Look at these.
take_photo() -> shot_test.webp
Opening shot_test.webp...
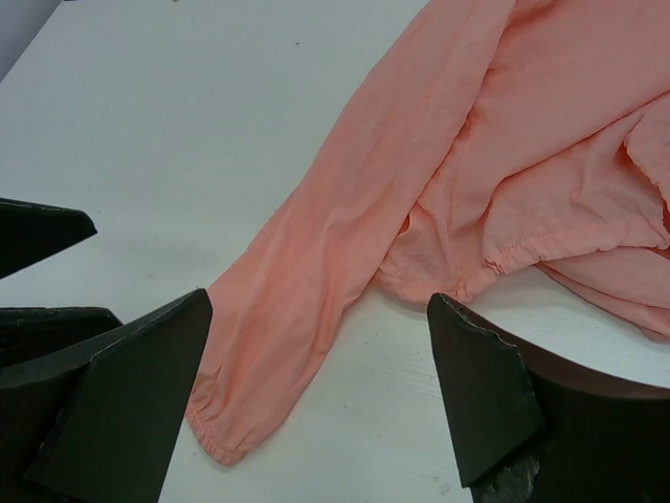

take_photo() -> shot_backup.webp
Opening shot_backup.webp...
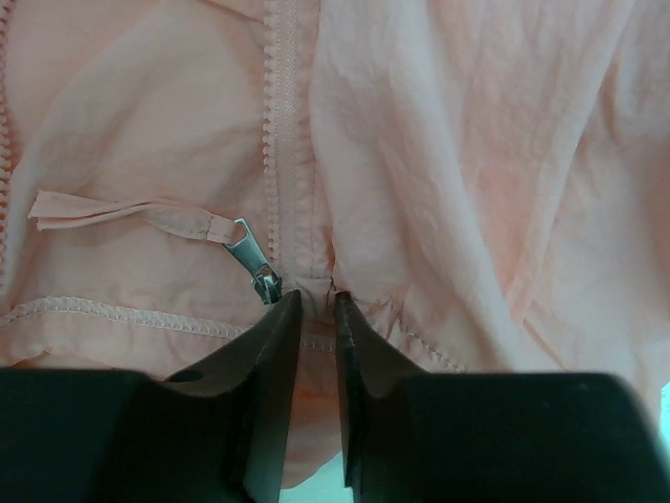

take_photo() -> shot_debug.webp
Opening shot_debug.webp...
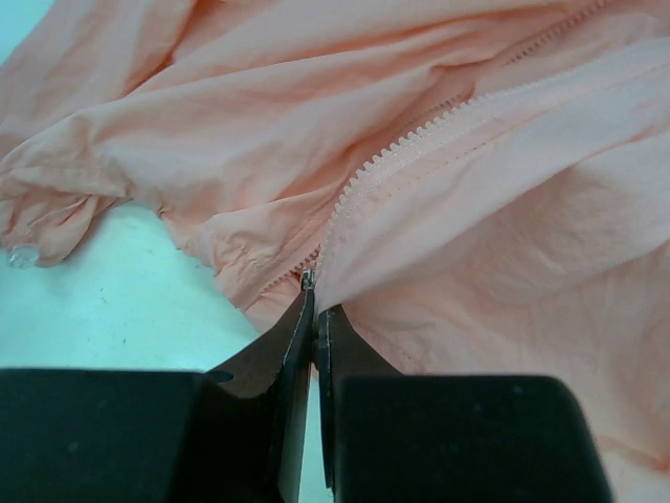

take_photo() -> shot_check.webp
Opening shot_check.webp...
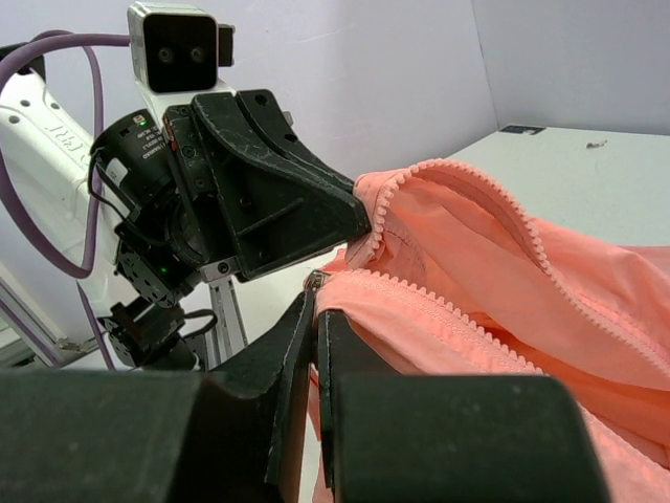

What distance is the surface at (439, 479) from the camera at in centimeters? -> 2.9 cm.
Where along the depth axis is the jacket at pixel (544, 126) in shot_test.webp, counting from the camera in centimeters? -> 30.5 cm.
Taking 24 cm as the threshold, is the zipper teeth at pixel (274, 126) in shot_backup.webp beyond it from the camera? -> No.
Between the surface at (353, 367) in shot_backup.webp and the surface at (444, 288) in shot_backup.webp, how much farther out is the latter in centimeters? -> 4.8 cm.
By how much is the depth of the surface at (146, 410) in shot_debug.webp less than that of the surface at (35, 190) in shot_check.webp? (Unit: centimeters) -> 34.1 cm.
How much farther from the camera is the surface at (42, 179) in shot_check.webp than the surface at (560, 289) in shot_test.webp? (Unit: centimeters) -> 5.4 cm.
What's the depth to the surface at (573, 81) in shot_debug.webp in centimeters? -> 16.5 cm.
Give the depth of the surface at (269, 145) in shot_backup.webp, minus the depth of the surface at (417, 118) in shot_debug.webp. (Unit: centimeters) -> -8.6 cm.
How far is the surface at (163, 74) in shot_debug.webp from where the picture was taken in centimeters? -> 24.0 cm.
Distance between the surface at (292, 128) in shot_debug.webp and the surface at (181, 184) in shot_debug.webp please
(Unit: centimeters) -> 6.6 cm.
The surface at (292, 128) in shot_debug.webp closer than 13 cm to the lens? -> No.
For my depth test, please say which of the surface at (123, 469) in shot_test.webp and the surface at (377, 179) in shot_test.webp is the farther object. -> The surface at (377, 179) in shot_test.webp.
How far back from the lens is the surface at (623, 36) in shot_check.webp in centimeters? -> 61.1 cm.
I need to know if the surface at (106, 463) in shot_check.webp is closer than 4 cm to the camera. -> Yes.
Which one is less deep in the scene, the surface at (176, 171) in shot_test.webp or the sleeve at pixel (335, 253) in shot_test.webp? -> The sleeve at pixel (335, 253) in shot_test.webp.
